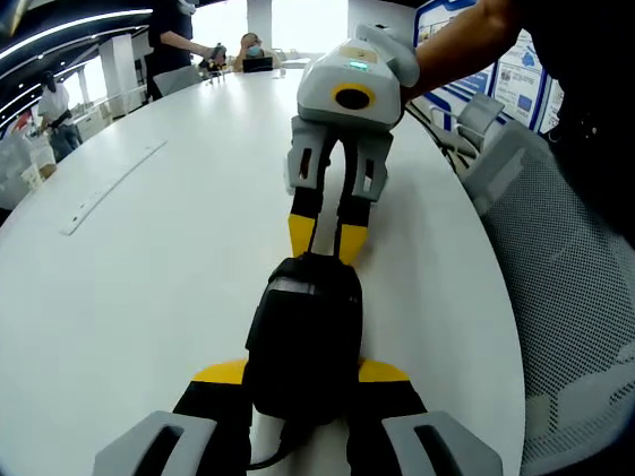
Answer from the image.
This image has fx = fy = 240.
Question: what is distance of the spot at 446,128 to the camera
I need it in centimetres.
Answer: The camera is 260.0 centimetres from the spot at 446,128.

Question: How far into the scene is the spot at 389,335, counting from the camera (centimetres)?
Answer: The spot at 389,335 sits about 17.5 centimetres away.

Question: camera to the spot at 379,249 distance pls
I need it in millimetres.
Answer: 239 millimetres.

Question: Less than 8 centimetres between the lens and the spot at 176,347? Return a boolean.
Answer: false

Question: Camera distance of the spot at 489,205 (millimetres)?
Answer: Its depth is about 324 millimetres.

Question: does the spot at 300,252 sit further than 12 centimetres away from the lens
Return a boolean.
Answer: true

